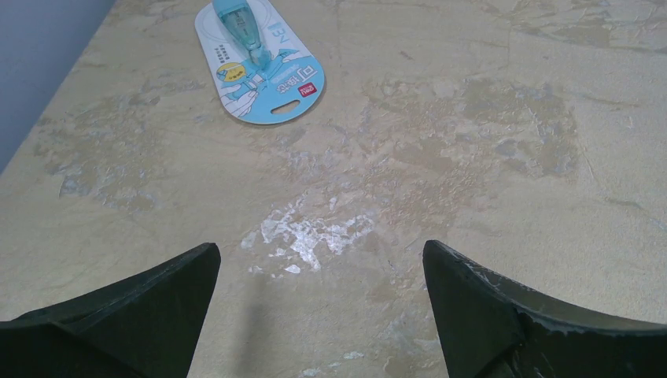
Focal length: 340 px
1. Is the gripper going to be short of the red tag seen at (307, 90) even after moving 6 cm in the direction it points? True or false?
True.
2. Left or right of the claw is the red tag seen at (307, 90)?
left
